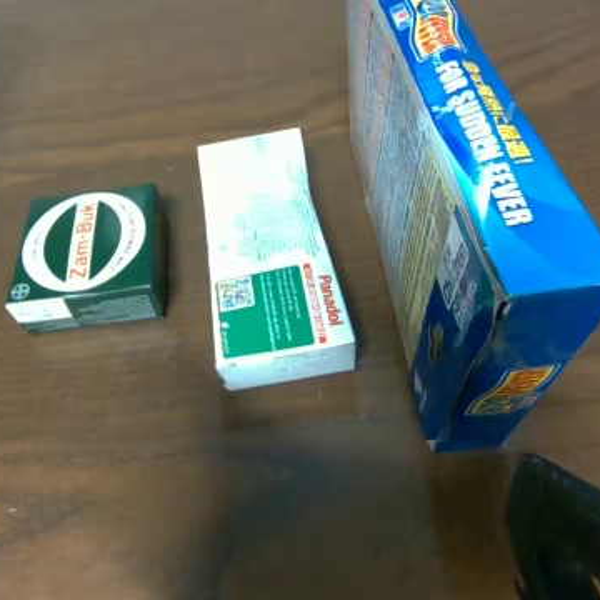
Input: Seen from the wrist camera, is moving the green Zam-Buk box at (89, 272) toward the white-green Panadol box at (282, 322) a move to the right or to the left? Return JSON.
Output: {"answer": "right"}
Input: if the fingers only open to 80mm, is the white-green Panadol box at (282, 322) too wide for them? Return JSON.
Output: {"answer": false}
